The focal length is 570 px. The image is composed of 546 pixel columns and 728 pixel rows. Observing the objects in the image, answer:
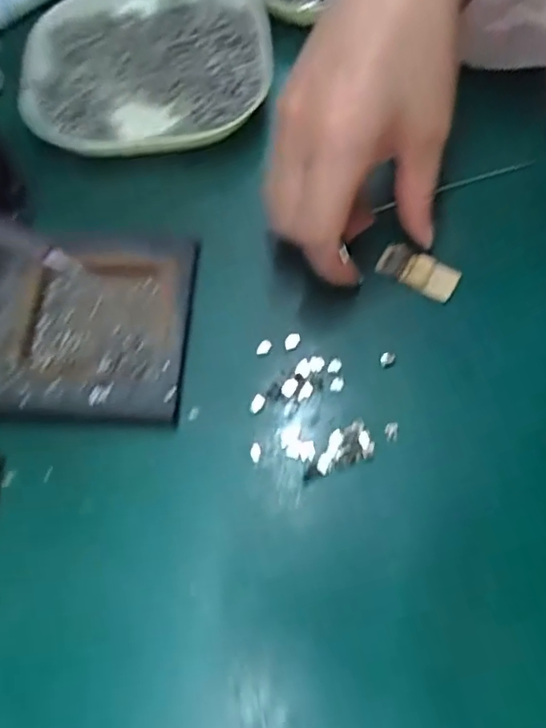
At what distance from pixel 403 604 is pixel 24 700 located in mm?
172

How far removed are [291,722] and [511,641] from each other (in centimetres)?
10.3

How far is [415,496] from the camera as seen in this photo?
0.870 feet

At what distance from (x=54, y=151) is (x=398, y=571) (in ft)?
0.932

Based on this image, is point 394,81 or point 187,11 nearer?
point 394,81

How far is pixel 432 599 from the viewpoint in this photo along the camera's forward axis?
25.7 centimetres

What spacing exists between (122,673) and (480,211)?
291 millimetres

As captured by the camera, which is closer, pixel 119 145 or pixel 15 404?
pixel 15 404

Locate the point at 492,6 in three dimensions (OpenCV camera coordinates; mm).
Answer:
(106, -172, 285)

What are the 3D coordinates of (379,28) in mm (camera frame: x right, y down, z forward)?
(43, -135, 239)

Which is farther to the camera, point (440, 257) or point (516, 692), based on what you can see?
point (440, 257)

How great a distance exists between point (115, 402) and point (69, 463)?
0.110 ft

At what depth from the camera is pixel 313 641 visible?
0.258 metres

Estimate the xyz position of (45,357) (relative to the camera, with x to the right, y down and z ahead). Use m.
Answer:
(-0.111, -0.003, 0.281)

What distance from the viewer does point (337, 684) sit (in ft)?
0.817

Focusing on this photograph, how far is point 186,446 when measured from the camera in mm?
262

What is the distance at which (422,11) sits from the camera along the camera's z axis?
0.798 ft

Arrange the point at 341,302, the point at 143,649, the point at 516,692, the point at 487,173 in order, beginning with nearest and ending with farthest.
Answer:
the point at 516,692, the point at 143,649, the point at 341,302, the point at 487,173

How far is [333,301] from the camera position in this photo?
0.962ft

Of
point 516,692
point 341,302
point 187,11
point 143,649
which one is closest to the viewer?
point 516,692

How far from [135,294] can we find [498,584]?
0.221 metres

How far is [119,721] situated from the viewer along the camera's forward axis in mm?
243

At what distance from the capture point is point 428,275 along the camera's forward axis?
290mm
